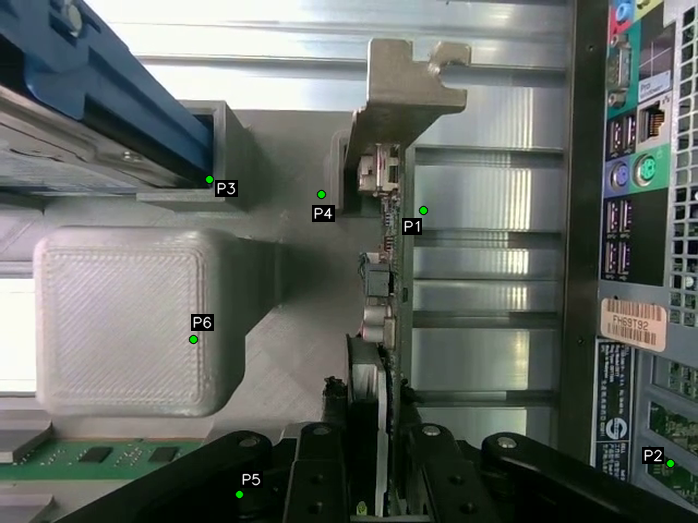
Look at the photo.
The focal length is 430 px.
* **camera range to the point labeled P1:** 8.2 in
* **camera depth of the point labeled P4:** 7.9 in
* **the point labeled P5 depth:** 3.7 in
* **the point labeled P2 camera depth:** 7.1 in
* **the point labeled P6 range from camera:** 2.4 in
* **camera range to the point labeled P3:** 6.4 in
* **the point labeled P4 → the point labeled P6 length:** 5.8 in
